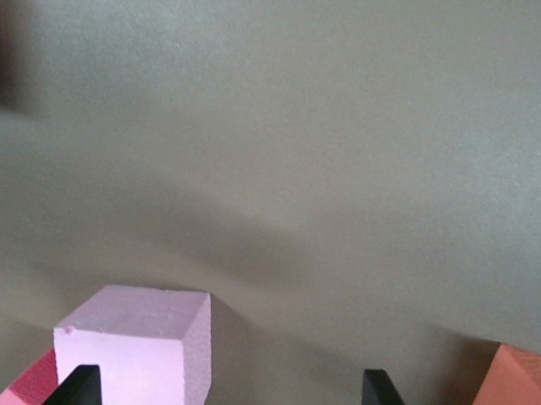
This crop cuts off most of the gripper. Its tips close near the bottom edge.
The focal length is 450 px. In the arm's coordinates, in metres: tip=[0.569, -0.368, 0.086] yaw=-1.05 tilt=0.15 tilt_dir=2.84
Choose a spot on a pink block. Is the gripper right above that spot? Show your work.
Pink block: pixel (146, 334)
Where the gripper would land: (260, 302)
Gap right in the picture ≈ -0.047 m
Gap up in the picture ≈ 0.005 m, after correcting for the viewing angle (in raw pixels, the point is below the landing spot)
Picture right, in the arm's axes = (cos(yaw), sin(yaw)) = (cos(-1.05), sin(-1.05)) = (0.498, -0.867)
Picture up, in the arm's axes = (-sin(yaw), cos(yaw)) = (0.867, 0.498)
Move = gap right * picture right + gap up * picture up = -0.047 * (0.498, -0.867) + 0.005 * (0.867, 0.498) = (-0.019, 0.043) m
New position = tip + move = (0.569, -0.368) + (-0.019, 0.043) = (0.550, -0.325) m
Length of the move = sqrt((-0.019)^2 + 0.043^2) = 0.047 m
Lined up (within 0.02 m)? 0.047 >= 0.02, so no
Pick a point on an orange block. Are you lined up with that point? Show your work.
Orange block: pixel (538, 403)
Where the gripper would land: (260, 302)
Gap right in the picture ≈ 0.131 m
Gap up in the picture ≈ -0.028 m
Picture right, in the arm's axes = (cos(yaw), sin(yaw)) = (cos(-1.05), sin(-1.05)) = (0.498, -0.867)
Picture up, in the arm's axes = (-sin(yaw), cos(yaw)) = (0.867, 0.498)
Move = gap right * picture right + gap up * picture up = 0.131 * (0.498, -0.867) + (-0.028) * (0.867, 0.498) = (0.041, -0.128) m
New position = tip + move = (0.569, -0.368) + (0.041, -0.128) = (0.610, -0.496) m
Length of the move = sqrt(0.041^2 + (-0.128)^2) = 0.134 m
Lined up (within 0.02 m)? 0.134 >= 0.02, so no
